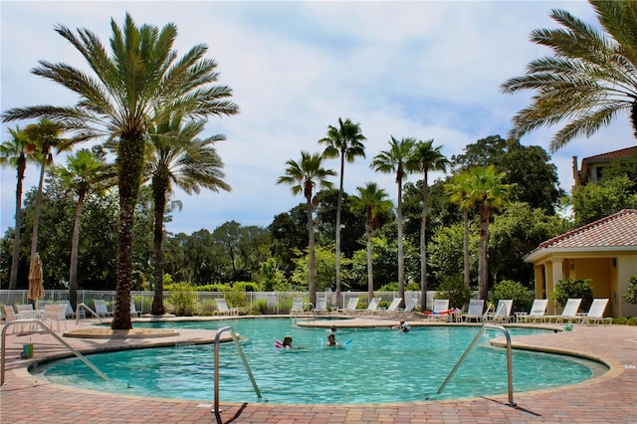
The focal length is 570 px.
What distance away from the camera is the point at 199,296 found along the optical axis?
3127 cm

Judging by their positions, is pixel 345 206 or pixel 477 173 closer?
pixel 477 173

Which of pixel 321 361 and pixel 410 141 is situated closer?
pixel 321 361

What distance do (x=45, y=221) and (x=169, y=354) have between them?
30.5 meters

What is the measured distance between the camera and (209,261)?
6931cm

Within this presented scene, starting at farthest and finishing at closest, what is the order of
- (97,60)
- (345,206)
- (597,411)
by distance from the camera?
(345,206) > (97,60) > (597,411)

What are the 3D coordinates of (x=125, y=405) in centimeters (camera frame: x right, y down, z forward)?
(-231, 232, 687)

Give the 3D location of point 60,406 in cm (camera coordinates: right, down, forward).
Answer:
(-306, 231, 680)

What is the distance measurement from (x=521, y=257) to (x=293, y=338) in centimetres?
2124

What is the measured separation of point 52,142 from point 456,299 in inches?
898

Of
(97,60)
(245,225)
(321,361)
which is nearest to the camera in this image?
(321,361)

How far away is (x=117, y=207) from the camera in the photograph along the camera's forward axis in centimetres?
4006

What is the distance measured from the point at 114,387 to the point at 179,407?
3.94 meters

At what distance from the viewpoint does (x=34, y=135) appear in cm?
1884

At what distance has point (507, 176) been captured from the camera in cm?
4725

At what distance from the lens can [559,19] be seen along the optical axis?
14.9 m

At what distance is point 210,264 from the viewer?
69.2 metres

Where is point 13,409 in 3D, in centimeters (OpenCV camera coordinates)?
(-355, 230, 666)

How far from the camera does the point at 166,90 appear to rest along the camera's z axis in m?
18.8

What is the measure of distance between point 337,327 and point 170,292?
1175cm

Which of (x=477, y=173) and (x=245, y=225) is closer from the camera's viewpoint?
(x=477, y=173)

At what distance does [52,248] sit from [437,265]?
26928 millimetres

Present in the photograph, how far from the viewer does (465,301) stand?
92.2 ft
